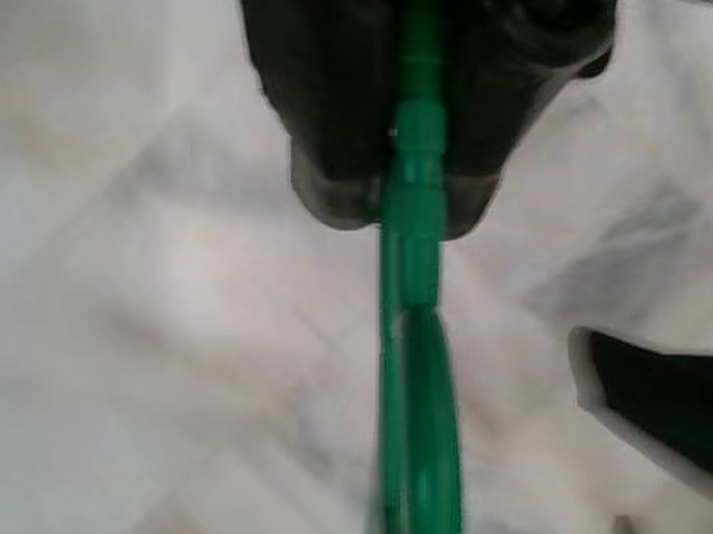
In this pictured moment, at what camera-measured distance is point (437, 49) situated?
0.064 m

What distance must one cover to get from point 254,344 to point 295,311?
0.215 feet

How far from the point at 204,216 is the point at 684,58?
599mm

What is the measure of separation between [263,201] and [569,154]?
0.369 meters

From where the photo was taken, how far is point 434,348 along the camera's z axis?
0.217 feet

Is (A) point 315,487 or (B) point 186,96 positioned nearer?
(B) point 186,96

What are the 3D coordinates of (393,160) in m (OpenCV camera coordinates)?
(0.004, -0.013, 0.071)

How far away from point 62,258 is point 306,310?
28.3 cm

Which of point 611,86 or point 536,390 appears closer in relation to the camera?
point 611,86

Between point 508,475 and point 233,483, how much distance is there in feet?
1.259

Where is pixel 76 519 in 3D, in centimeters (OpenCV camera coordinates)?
(-37.7, 34.1, 79.8)

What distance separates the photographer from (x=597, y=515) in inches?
34.42

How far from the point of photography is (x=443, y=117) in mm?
68

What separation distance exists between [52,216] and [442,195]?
2.253 feet

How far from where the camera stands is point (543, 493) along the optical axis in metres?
0.850

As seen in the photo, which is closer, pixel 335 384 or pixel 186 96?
pixel 186 96

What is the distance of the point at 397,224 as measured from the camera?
7.0 centimetres

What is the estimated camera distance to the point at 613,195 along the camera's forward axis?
0.728 meters

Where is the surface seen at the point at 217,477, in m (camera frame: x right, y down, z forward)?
(-0.183, 0.278, 0.781)

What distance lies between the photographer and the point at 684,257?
78.3 centimetres

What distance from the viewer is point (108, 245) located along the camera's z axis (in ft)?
2.215
